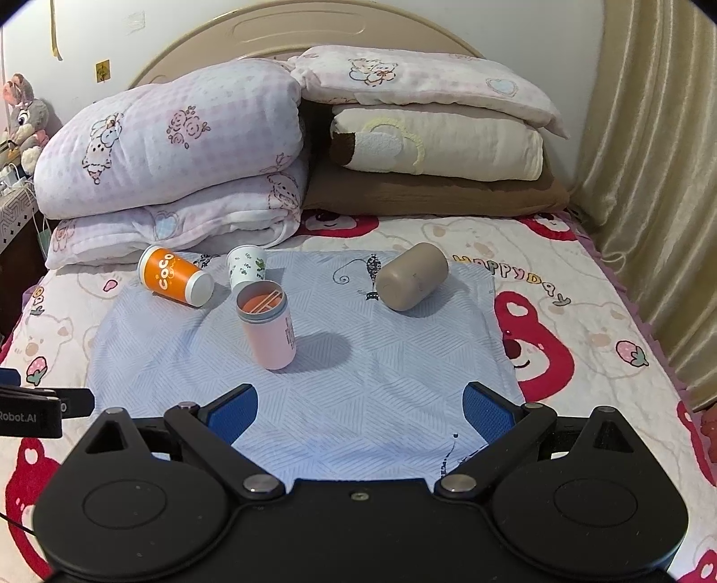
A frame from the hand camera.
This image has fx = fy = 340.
Should the orange cup at column 165, row 274 go left or right if it is to be horizontally centred in this photo?
right
With the light blue cloth at column 367, row 402 as reference, answer right or left: where is the orange cup at column 165, row 274 in the image?
left
In the picture, would the light blue cloth at column 367, row 402 be moved right or left to get to the white leaf-print cup at column 247, row 260?
left
I'm curious, is the pink cup at column 262, row 304 narrower than 0.14 m?
Yes.
In the wrist camera image, which vertical direction is the light blue cloth at column 367, row 402 from the pink cup at column 262, row 304? Reply with down or up.
down
